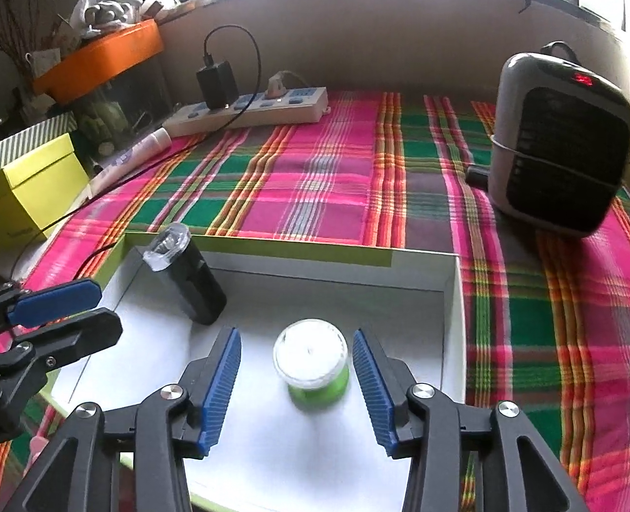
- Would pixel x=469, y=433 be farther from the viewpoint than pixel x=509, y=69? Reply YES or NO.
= NO
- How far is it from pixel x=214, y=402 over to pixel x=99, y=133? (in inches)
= 22.7
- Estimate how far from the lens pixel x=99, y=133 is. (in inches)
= 16.5
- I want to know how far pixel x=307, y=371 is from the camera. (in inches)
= 4.9
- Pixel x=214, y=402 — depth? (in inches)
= 3.0
